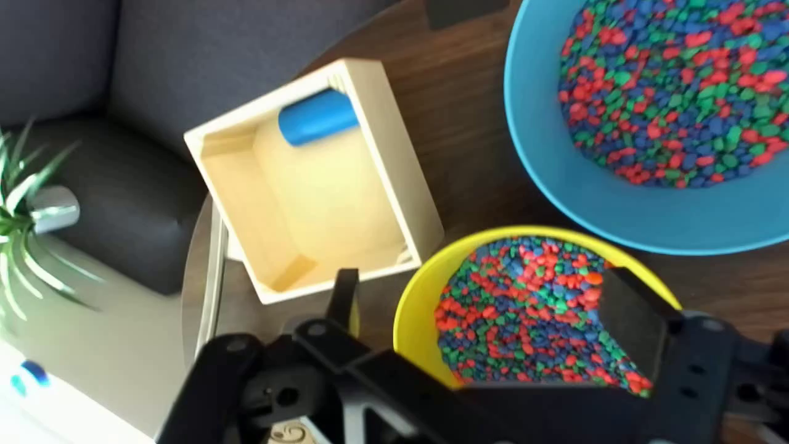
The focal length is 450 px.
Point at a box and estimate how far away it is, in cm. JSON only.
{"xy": [324, 202], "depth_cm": 35.8}
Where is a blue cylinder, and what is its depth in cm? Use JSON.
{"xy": [318, 116], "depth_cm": 30.8}
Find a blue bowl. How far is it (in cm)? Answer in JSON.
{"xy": [727, 217], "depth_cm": 22.7}
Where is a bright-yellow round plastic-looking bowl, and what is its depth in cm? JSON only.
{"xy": [415, 335], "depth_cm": 31.5}
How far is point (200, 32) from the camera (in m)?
1.013
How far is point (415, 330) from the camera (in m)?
0.313
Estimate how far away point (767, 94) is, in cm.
22.8
